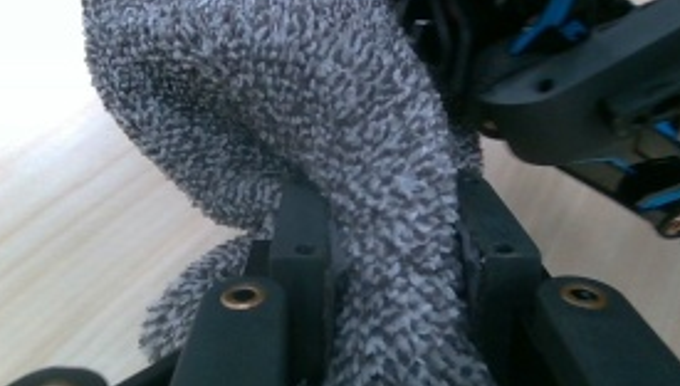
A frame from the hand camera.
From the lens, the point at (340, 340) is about 8.3 cm away.
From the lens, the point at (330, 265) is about 8.1 cm away.
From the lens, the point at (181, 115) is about 11.8 cm away.
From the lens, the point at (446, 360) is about 7.9 cm away.
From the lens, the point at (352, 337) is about 8.2 cm away.
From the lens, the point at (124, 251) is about 21.6 cm away.
